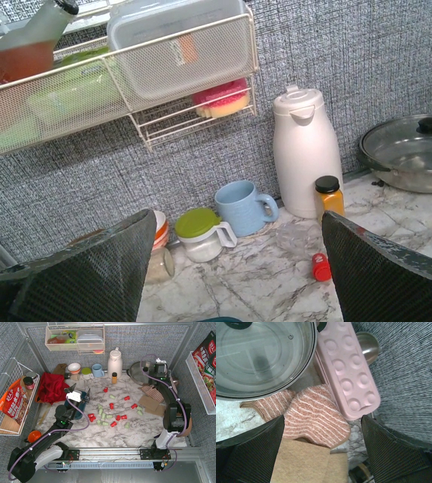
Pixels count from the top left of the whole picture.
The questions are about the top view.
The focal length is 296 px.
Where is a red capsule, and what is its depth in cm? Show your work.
Location: (320, 267)
Endpoints: (318, 253), (322, 281)
Span in the image = sqrt((322 - 318)**2 + (281 - 253)**2) = 28 px
Real span ~ 4.6 cm
Distance = focal length * real span / span in the image = 296 * 4.6 / 28 = 48.6 cm
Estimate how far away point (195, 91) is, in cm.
43.7
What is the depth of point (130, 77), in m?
0.388
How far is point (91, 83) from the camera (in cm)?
37.7
